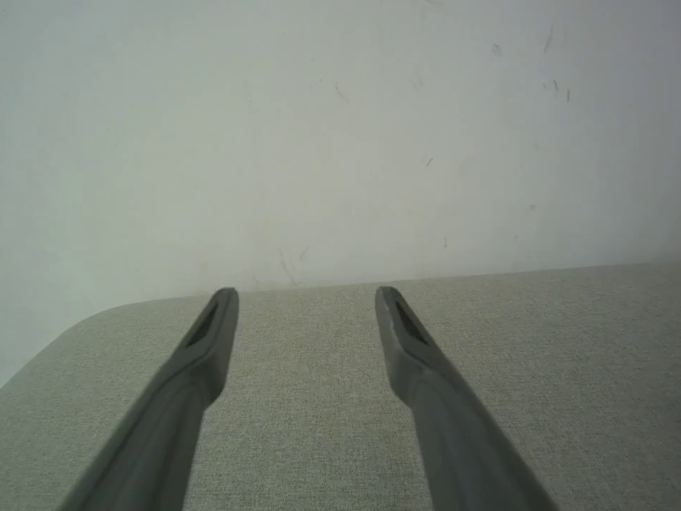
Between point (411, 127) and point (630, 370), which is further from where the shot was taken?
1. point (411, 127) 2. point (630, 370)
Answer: 1
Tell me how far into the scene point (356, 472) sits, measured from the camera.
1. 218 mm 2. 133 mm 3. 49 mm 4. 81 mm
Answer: 1
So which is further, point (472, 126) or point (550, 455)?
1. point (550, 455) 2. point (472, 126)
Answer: 2
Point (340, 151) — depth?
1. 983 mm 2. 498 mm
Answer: 2
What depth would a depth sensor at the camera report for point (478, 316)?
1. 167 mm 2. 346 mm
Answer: 2
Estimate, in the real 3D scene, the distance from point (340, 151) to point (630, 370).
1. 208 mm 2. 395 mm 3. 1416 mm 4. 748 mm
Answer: 2
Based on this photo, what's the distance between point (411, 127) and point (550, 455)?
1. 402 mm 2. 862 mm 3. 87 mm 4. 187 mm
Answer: 1
